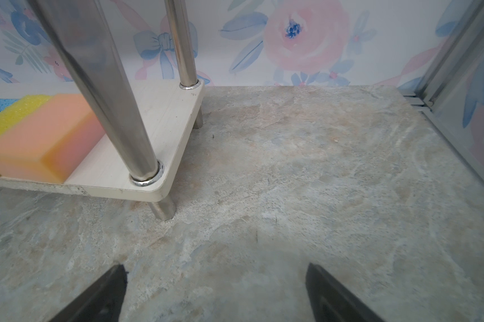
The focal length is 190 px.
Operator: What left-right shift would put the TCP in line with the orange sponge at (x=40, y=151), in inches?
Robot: 5.6 inches left
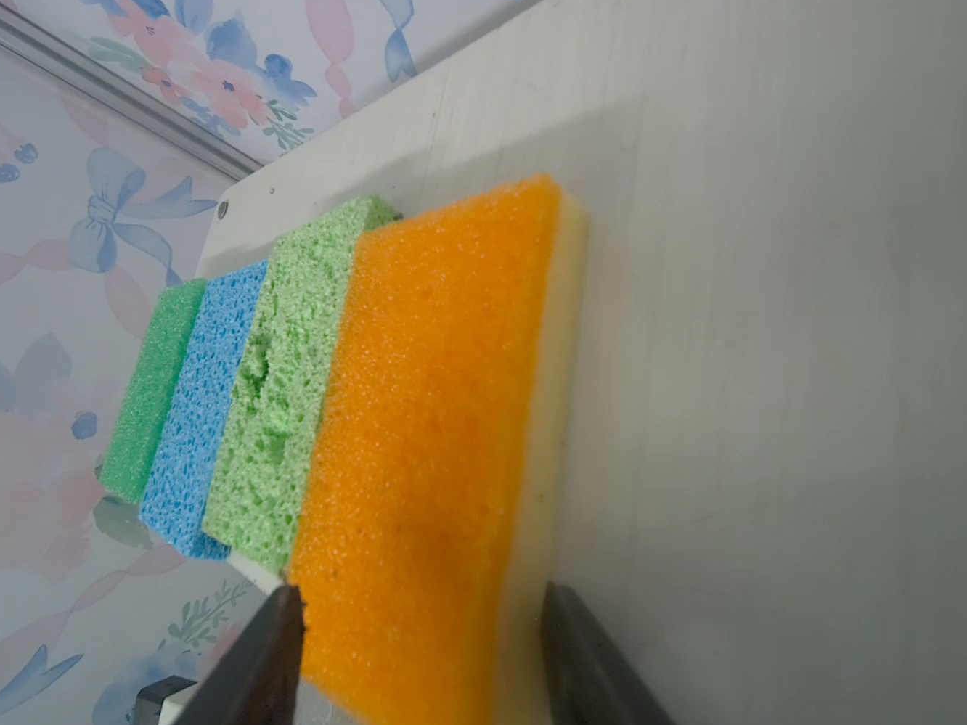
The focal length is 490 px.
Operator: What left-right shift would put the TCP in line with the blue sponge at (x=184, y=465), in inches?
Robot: 4.1 inches left
